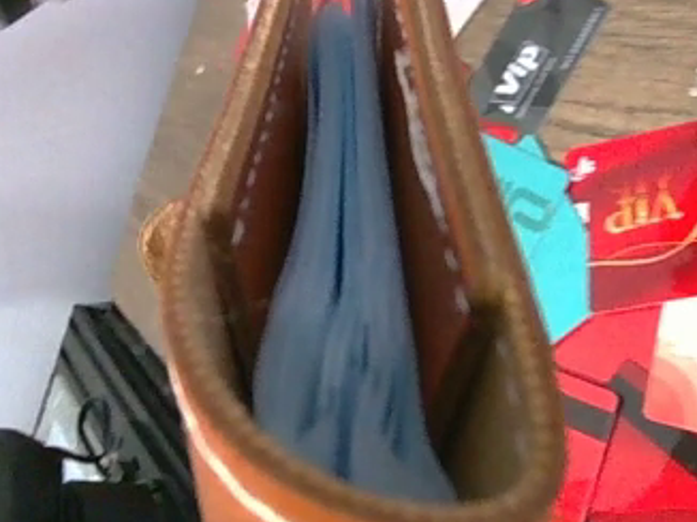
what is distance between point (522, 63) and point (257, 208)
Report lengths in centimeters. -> About 33.4 cm.
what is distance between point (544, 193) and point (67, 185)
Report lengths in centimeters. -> About 52.2 cm.
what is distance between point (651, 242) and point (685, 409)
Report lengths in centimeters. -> About 5.9 cm.
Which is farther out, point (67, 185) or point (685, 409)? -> Point (67, 185).
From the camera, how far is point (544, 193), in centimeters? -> About 33.8 cm.
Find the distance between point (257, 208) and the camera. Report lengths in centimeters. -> About 5.2 cm.
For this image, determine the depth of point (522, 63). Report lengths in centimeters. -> About 36.5 cm.
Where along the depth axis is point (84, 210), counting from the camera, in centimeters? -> About 75.6 cm.
